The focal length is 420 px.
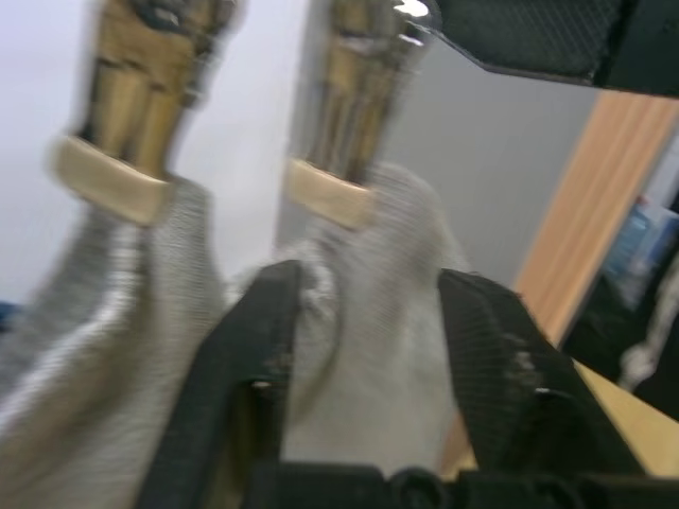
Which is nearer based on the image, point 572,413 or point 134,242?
point 572,413

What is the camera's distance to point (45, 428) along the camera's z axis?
79 mm

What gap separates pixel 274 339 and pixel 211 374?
0.011m

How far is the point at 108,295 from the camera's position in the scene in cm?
8.7

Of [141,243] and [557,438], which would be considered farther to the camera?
[141,243]

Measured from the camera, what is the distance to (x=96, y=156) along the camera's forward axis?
0.088m

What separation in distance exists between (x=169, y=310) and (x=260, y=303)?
0.084 feet

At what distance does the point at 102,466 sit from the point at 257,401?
47 mm

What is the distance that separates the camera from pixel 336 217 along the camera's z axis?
11.3cm

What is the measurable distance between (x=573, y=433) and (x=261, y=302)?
56 mm

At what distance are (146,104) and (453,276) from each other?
3.00 inches

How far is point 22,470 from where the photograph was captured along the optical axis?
0.079m

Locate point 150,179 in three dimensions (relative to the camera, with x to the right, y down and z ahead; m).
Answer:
(-0.040, -0.016, 0.090)

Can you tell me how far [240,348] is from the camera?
6.8cm

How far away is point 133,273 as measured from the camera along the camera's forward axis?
89 mm

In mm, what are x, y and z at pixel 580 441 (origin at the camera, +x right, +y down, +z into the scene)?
(37, 28, 61)

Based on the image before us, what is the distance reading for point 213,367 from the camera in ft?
0.213

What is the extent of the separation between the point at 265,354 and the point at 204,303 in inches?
1.30

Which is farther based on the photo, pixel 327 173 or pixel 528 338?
pixel 327 173

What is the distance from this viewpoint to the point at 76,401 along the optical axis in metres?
0.081

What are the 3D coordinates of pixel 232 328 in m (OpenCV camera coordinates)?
(-0.018, 0.013, 0.073)
